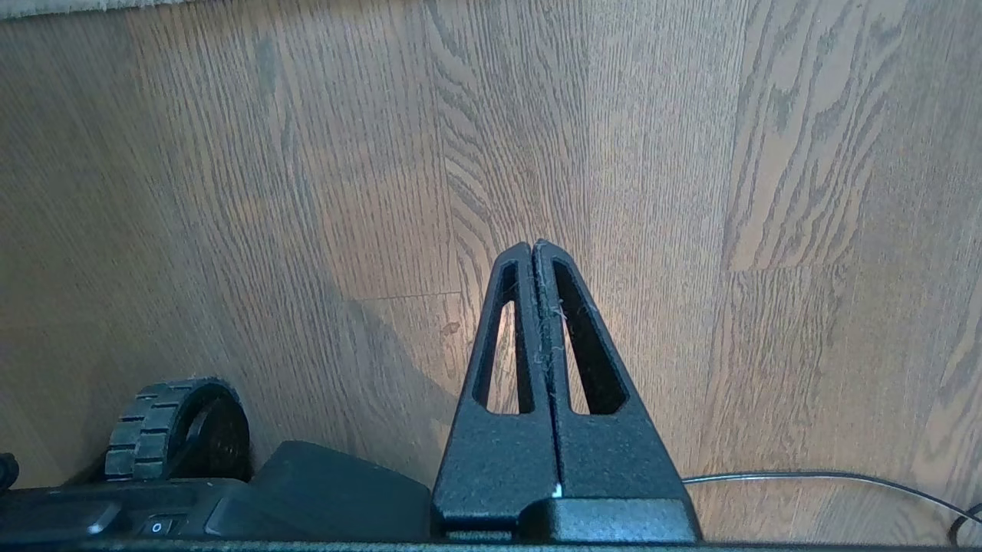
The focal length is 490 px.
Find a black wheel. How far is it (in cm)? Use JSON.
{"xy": [179, 438], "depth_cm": 43.6}
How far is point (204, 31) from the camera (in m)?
0.40
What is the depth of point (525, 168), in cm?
43.5
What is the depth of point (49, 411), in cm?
55.6
